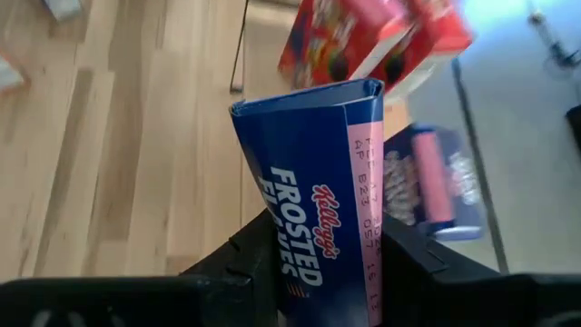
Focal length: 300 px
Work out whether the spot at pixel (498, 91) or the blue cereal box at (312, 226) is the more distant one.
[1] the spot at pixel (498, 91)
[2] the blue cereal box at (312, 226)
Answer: [1]
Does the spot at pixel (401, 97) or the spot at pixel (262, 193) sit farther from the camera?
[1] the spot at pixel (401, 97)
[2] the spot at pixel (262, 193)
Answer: [1]
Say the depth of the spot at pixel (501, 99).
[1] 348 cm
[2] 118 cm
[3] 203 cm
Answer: [3]
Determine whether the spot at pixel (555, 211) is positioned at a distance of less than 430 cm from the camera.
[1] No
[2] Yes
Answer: [2]
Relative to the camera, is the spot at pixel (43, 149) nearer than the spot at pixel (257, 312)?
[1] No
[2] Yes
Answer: [1]
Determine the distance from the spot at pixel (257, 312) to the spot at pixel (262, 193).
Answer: 3 cm
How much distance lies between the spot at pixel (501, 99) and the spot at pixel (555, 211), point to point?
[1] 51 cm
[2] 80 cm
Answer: [2]
